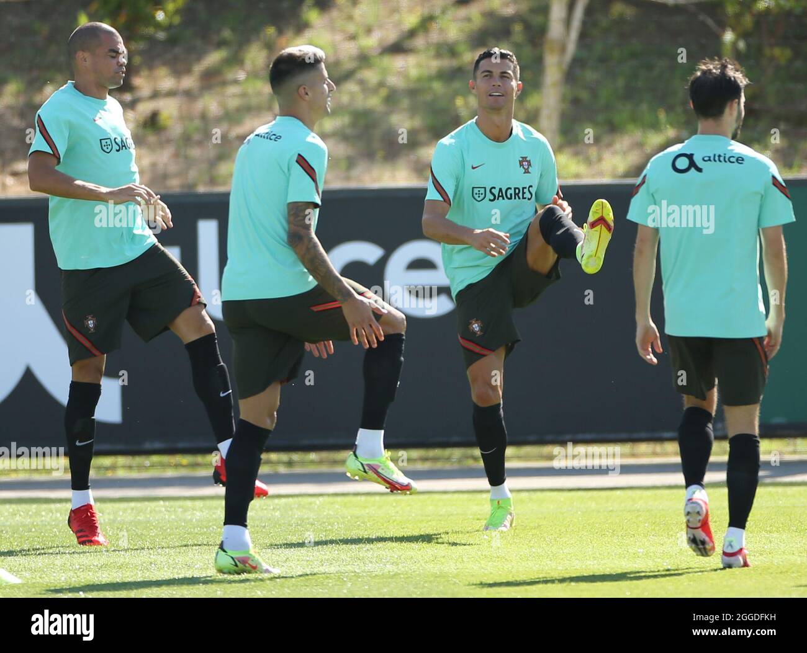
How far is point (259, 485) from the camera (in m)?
12.20
